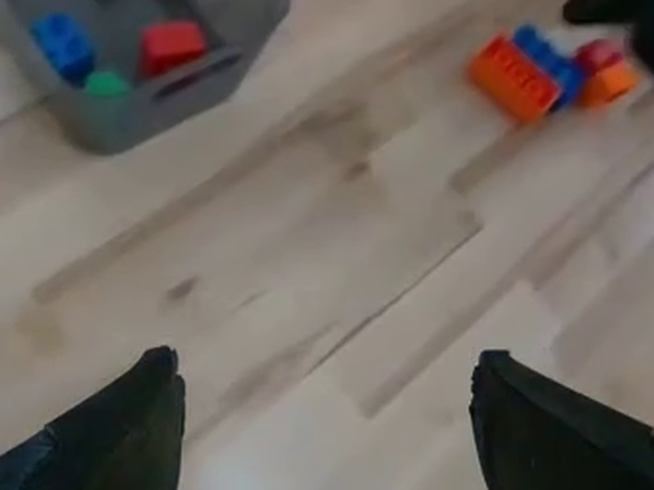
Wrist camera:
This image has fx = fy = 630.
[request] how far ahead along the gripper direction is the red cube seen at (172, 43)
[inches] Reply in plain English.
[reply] The remaining forward travel before the fingers are even with the red cube seen at (172, 43) is 11.6 inches.
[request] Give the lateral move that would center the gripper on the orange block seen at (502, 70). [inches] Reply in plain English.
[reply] Measured left/right from the fingertips, the orange block seen at (502, 70) sits 6.1 inches to the right.
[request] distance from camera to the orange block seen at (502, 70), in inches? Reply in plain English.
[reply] Relative to the camera, the orange block seen at (502, 70) sits at a depth of 17.9 inches.
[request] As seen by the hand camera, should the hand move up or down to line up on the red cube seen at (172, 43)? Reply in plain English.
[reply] Judging by the wrist camera, the tool tip reaches alignment with the red cube seen at (172, 43) by moving up.
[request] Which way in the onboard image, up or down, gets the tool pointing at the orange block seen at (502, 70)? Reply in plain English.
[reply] The gripper, to aim squarely at the orange block seen at (502, 70), must move in the image up.
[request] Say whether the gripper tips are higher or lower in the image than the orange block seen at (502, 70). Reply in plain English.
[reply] The gripper tips are lower in the image.
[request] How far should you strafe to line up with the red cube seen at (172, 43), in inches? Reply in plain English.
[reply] Measured left/right from the fingertips, the red cube seen at (172, 43) sits 2.8 inches to the left.
